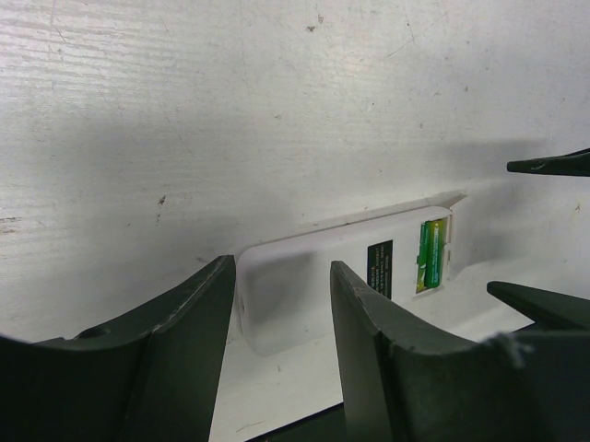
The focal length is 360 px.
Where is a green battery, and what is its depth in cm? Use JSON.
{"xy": [437, 227], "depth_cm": 20.6}
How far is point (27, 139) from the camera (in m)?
0.120
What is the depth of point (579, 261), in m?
0.339
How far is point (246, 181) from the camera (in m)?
0.162
